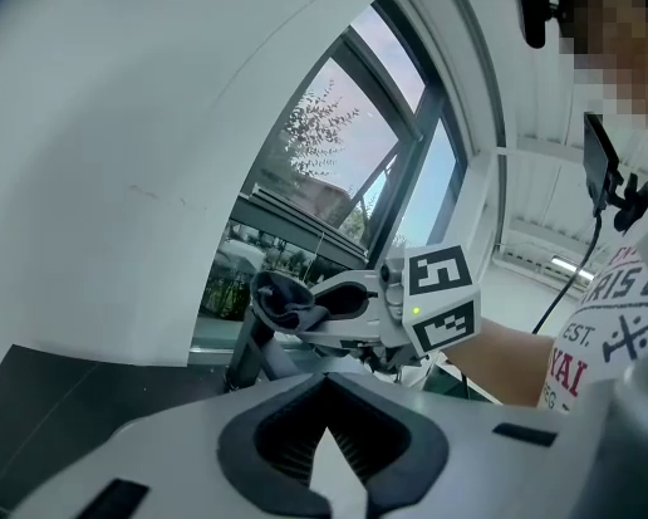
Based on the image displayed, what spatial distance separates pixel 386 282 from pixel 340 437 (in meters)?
0.148

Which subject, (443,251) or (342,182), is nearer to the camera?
(443,251)

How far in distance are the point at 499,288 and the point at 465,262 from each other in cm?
470.6

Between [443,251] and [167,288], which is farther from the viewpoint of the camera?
[167,288]

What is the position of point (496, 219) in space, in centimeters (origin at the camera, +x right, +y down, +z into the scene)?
(267.2, -69.6, 235.8)

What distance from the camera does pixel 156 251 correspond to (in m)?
0.225

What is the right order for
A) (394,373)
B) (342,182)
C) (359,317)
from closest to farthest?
(359,317)
(342,182)
(394,373)

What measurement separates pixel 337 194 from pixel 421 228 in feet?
3.291

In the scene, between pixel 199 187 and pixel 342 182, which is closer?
pixel 199 187

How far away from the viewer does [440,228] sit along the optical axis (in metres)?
1.644

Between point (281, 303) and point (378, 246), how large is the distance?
2.914 feet

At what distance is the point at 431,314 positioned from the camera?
12.8 cm

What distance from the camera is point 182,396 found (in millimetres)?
210

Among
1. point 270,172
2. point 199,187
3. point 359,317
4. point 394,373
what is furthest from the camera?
point 394,373

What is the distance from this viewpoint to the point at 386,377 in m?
1.181

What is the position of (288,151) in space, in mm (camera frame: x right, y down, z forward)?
(-124, -381, 625)

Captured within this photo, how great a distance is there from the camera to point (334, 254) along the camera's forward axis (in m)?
0.839

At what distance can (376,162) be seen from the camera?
35.45 inches

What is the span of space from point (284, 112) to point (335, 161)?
296mm

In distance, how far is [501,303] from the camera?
119.43 inches

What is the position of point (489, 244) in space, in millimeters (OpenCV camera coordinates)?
(2780, -322, 2632)

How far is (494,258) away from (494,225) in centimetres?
143.8

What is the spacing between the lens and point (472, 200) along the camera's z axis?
1448 millimetres
